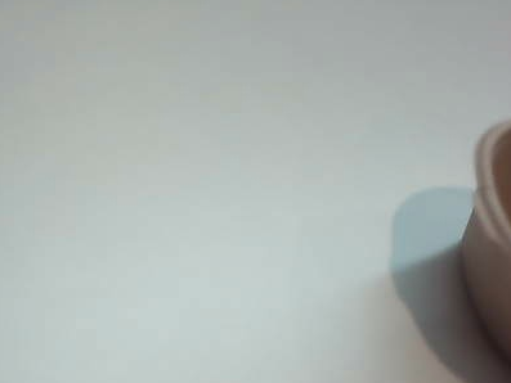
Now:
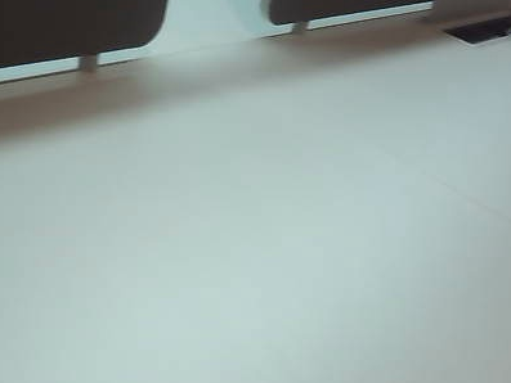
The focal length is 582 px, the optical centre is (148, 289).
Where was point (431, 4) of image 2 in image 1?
out of view
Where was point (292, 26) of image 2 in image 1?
out of view
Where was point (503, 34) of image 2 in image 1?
out of view
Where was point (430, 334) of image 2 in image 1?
out of view
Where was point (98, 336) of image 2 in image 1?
[504, 77]
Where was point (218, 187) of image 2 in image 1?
out of view
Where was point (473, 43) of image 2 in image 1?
out of view
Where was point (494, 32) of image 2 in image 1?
out of view
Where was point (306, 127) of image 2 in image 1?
out of view
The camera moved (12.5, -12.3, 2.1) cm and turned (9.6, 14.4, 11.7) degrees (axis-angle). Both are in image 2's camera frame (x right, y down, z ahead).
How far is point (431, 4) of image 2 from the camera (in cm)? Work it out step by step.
Same point in image 1: out of view, so can't triangulate
Estimated depth ≈ 102.7 cm
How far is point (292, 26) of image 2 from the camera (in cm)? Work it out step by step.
Same point in image 1: out of view, so can't triangulate
Estimated depth ≈ 90.6 cm
